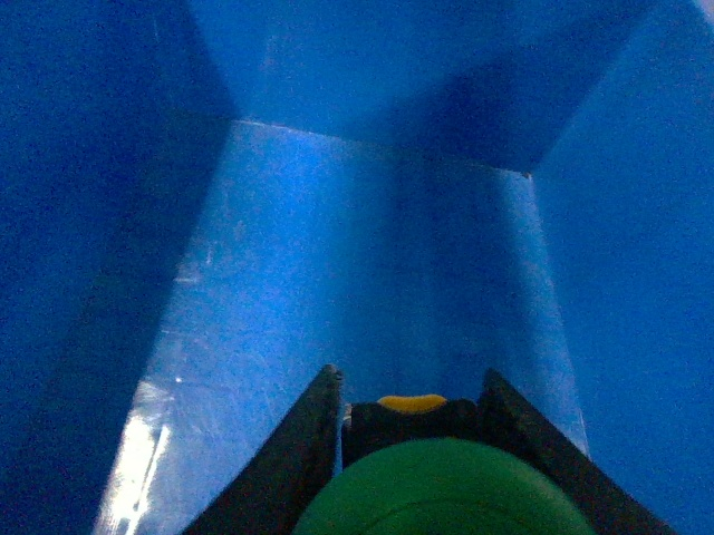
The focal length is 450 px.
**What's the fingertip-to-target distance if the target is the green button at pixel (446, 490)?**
4 cm

